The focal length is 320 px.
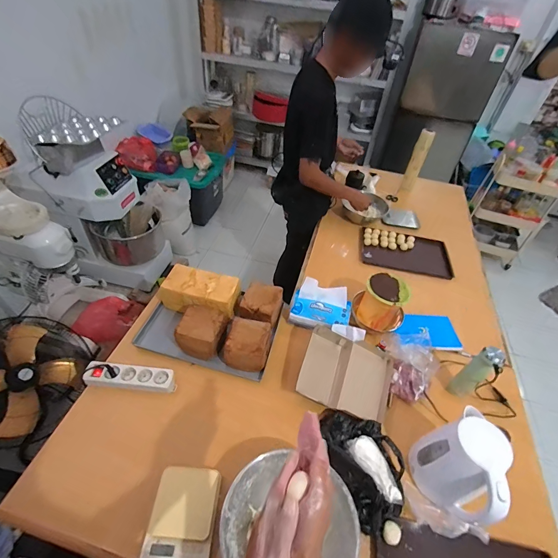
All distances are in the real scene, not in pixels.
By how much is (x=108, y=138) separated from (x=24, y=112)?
33.5 cm

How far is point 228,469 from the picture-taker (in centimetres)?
74.1

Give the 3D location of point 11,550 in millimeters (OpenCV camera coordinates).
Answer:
(-653, 662, 778)

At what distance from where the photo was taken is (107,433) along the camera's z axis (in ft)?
2.508

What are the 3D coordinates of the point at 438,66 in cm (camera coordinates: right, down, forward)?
(105.9, -141.4, 212.1)

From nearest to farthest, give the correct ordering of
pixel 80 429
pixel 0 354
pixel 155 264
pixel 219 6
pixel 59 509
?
pixel 59 509 < pixel 80 429 < pixel 0 354 < pixel 155 264 < pixel 219 6

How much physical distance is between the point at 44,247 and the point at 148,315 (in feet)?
2.045

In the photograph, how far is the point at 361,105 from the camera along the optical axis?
2435mm

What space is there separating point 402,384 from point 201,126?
2168 millimetres

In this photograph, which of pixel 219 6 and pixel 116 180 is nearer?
pixel 116 180

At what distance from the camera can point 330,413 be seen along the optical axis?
0.823 m

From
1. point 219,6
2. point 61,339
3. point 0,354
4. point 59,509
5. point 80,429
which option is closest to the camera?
point 59,509

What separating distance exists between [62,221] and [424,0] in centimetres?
241.4

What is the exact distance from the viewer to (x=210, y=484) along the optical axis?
27.01 inches

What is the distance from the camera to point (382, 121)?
2419 millimetres

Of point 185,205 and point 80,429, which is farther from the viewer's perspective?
point 185,205

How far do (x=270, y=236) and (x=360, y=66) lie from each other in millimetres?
1430

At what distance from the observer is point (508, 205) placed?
1.973 meters

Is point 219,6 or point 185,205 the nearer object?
point 185,205

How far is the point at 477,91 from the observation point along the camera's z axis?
6.682 feet

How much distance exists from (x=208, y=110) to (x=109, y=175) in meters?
1.255

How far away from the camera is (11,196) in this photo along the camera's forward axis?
3.817 feet

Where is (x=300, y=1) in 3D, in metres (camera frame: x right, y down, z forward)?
(0.143, -1.855, 2.131)
